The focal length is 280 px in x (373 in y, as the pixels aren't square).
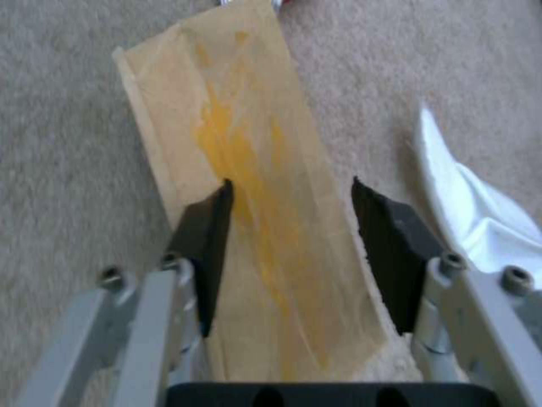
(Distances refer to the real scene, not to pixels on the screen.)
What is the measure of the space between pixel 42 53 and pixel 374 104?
0.29 m

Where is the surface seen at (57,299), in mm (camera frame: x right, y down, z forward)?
(-106, 35, 135)

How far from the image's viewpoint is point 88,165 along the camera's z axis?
0.503 ft

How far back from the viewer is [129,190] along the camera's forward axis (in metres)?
0.16

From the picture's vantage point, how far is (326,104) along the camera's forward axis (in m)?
0.27

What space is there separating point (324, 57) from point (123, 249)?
22.8cm

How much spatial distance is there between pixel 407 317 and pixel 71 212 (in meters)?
0.16

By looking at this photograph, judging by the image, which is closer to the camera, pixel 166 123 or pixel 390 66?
pixel 166 123

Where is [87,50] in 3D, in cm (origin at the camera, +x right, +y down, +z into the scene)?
(-11.0, -6.9, 16.4)

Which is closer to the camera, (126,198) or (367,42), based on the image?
(126,198)

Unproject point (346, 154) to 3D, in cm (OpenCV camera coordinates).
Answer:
(7.5, -3.6, 27.1)

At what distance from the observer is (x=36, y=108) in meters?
0.15

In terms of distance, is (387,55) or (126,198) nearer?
(126,198)

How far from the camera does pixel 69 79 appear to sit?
0.512 ft

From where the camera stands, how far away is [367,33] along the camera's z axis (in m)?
0.33

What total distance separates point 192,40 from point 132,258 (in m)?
0.10

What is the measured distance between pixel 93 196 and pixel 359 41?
29.7 centimetres

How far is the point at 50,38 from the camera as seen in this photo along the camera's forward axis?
155 mm

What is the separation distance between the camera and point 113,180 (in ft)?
0.52

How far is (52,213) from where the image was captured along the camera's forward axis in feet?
0.46
